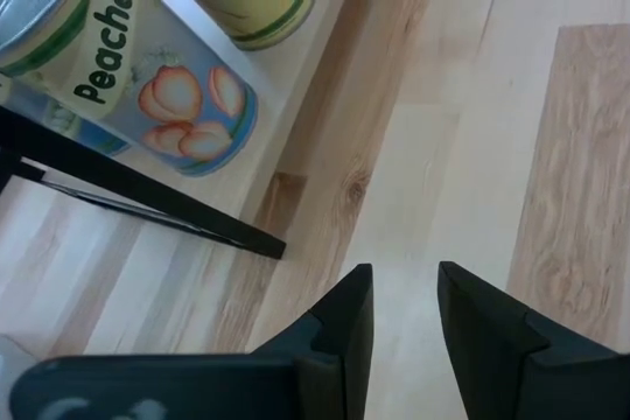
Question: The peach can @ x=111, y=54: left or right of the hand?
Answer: left

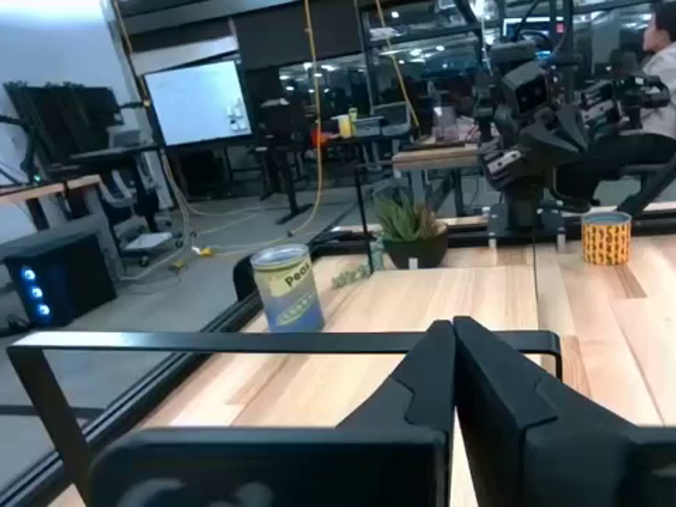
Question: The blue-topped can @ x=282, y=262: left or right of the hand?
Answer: left

